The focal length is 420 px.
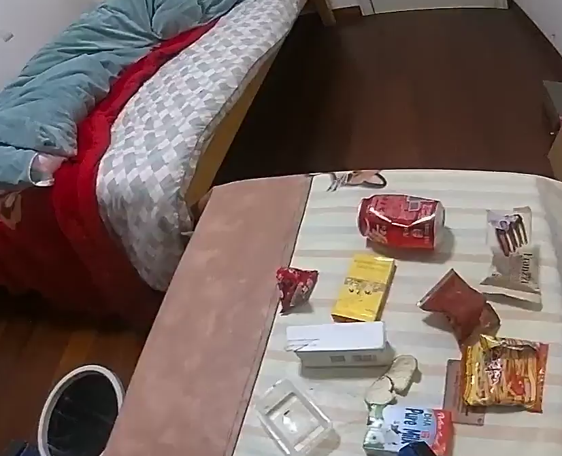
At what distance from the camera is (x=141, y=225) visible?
2.818 ft

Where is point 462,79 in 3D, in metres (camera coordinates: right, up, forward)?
(0.788, 0.672, 1.630)

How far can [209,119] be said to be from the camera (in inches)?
36.95

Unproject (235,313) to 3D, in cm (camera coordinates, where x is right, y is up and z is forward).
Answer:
(-6.3, -11.9, 57.5)

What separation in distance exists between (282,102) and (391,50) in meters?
0.665

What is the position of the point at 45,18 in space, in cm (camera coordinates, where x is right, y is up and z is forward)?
(-141.7, 147.7, 219.5)

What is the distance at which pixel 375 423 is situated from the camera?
0.384 meters

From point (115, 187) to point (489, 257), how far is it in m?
0.721

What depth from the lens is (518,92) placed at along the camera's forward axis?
1.487 m

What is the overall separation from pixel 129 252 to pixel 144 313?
223 millimetres

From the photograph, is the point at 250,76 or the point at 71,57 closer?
the point at 250,76

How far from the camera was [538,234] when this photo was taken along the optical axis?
1.695ft

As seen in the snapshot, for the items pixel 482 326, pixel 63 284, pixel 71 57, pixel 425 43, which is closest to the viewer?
pixel 482 326

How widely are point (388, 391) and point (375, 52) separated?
193.2 centimetres

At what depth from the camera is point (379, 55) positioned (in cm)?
195.3

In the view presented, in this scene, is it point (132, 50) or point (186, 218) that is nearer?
point (186, 218)

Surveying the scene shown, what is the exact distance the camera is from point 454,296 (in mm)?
453

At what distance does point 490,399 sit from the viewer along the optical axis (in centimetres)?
37.5

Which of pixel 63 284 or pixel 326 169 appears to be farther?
pixel 326 169

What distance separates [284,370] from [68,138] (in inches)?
35.94

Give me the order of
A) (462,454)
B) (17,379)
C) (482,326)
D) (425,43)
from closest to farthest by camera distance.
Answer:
(462,454) < (482,326) < (17,379) < (425,43)

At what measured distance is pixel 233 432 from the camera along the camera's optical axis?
1.491 ft

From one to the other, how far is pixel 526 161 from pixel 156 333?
1.250 metres
